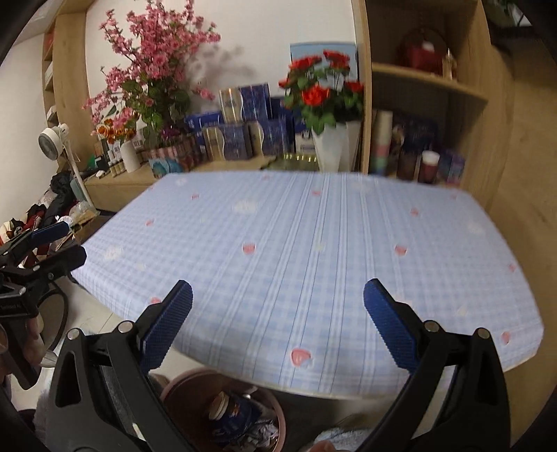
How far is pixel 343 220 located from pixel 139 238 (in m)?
0.50

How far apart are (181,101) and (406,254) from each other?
117.7cm

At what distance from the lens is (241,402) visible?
1.237 feet

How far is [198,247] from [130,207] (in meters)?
0.41

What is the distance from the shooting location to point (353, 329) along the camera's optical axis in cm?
25.3

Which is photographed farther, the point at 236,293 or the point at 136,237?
the point at 136,237

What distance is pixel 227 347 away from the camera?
0.25 m

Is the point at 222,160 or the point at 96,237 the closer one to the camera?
the point at 96,237

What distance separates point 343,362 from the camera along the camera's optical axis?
21.8cm

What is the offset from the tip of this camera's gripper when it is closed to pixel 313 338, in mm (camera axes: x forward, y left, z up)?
(122, -44, -116)

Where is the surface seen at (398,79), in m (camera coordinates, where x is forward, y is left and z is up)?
(0.593, -0.458, 0.555)

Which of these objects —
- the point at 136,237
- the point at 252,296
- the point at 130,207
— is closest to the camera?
the point at 252,296

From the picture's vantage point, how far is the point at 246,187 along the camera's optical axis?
0.62 metres

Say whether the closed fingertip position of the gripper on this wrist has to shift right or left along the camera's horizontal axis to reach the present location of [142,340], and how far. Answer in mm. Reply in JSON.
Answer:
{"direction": "left", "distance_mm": 53}

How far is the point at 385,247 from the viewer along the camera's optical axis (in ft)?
1.23

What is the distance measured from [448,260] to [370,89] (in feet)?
1.54

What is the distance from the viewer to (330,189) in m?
0.57

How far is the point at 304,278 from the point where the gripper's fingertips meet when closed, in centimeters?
21.8

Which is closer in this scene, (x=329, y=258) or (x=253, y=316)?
(x=253, y=316)

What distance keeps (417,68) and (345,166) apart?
0.49 metres

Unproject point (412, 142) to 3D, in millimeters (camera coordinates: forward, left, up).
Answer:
(726, -559, 335)

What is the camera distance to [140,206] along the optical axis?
0.60m

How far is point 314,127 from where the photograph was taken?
0.53m

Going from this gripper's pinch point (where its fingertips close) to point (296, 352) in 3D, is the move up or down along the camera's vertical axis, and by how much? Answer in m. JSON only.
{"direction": "down", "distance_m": 0.128}

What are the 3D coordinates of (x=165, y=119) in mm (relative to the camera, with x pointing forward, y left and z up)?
(961, 626, 572)

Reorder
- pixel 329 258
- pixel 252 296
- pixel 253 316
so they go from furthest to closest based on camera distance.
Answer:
pixel 329 258 > pixel 252 296 > pixel 253 316

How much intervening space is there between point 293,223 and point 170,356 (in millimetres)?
720
